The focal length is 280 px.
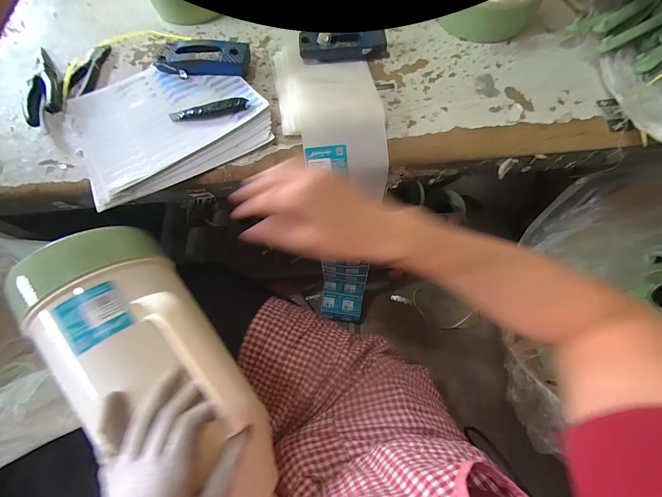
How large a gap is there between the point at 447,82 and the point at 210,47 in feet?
1.180

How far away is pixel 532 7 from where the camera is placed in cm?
48.0

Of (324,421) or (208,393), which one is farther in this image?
(324,421)

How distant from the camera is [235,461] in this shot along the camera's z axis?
0.841ft

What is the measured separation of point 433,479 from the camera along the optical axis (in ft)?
0.701

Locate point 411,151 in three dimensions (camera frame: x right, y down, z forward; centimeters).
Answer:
(11.0, -13.2, 38.3)

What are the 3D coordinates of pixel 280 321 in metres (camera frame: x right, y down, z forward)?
(-0.078, 0.114, 0.439)

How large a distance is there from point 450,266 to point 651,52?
489 millimetres

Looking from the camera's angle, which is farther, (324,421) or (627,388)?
(324,421)

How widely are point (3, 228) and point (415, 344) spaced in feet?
2.986

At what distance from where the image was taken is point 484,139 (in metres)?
0.387

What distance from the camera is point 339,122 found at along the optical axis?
0.377m

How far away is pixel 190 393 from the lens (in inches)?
10.44

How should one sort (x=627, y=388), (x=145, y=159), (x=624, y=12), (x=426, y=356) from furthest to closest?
(x=426, y=356) → (x=624, y=12) → (x=145, y=159) → (x=627, y=388)

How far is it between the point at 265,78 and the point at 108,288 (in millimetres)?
368

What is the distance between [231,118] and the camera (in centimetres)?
38.8

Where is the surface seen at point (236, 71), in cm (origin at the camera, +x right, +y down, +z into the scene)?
(-14.3, -27.0, 42.9)

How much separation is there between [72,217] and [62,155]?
22.7 cm

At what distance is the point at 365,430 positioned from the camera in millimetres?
356

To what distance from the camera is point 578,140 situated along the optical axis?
380 mm

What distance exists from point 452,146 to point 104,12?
0.662 meters

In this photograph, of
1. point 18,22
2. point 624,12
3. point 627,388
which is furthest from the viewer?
point 18,22
